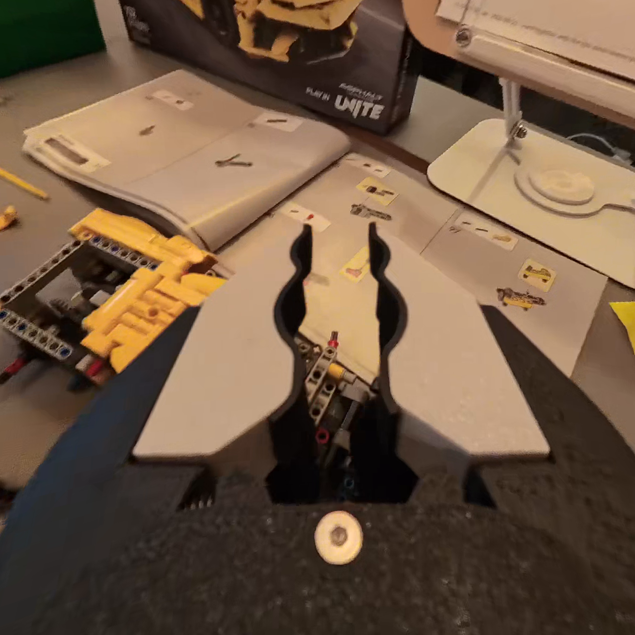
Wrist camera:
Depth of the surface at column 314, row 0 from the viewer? 13.0 inches
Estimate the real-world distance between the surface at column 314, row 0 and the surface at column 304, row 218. 8.4 inches
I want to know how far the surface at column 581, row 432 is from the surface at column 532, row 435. 0.3 inches
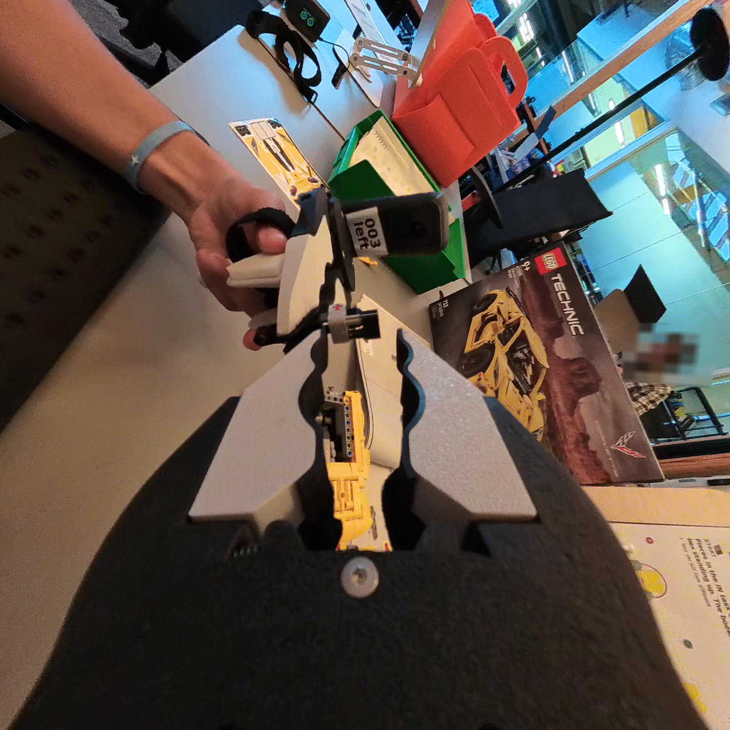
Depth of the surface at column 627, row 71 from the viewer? 174.0 inches
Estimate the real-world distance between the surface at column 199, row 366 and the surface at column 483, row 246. 47.7 inches
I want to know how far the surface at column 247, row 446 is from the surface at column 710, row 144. 249.9 inches
